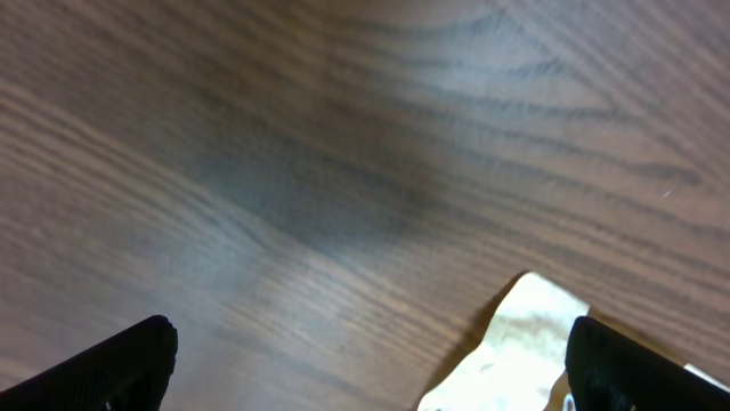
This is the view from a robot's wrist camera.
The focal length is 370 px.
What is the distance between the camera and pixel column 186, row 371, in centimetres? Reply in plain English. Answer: Pixel column 186, row 371 sits 21.6 centimetres from the camera.
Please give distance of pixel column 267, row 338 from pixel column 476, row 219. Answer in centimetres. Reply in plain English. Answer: Measured point to point, pixel column 267, row 338 and pixel column 476, row 219 are 12.9 centimetres apart.
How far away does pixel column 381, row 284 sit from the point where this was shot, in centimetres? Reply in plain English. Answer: The distance from the camera to pixel column 381, row 284 is 18.9 centimetres.
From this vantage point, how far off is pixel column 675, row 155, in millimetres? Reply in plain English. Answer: The z-distance from the camera to pixel column 675, row 155 is 160 millimetres.
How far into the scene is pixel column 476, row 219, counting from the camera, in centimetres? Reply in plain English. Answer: Measured from the camera, pixel column 476, row 219 is 17.4 centimetres away.
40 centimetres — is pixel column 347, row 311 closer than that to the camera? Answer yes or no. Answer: yes
